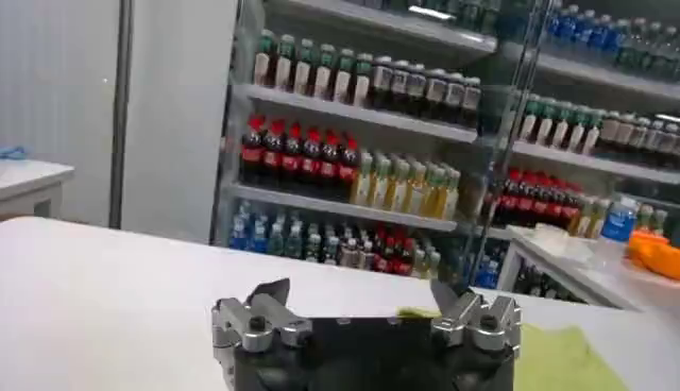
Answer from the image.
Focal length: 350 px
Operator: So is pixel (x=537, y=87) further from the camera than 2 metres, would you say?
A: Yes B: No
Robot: B
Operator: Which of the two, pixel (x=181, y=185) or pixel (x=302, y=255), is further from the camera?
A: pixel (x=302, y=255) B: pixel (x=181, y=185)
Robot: B
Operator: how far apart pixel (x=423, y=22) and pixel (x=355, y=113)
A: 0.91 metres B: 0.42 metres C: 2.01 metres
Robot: B
